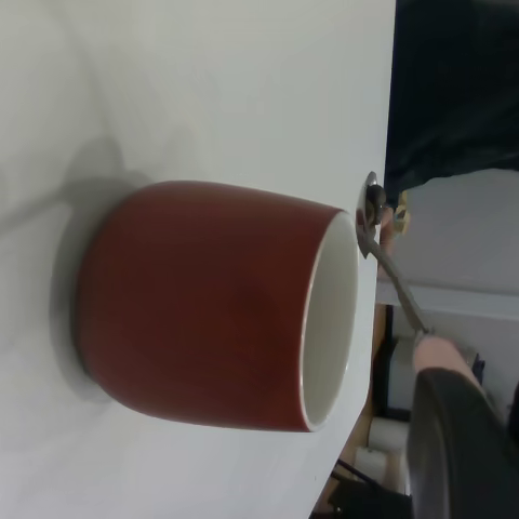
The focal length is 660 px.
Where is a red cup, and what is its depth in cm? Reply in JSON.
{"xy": [216, 296], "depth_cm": 21.4}
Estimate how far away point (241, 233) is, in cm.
22.1
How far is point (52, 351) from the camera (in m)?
0.241
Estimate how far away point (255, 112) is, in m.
0.402
